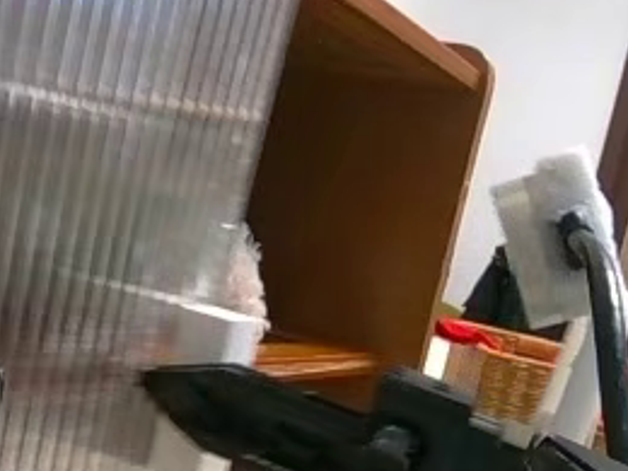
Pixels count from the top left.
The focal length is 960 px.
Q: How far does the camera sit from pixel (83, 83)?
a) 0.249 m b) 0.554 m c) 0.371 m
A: a
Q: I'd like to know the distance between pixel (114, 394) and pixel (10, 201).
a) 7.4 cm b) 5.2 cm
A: a
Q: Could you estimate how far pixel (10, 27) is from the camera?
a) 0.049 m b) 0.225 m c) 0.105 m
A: b
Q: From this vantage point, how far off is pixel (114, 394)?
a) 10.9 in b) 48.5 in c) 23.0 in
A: a
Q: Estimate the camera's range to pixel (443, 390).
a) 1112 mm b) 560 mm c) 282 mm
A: c
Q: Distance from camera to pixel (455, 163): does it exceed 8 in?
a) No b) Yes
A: b
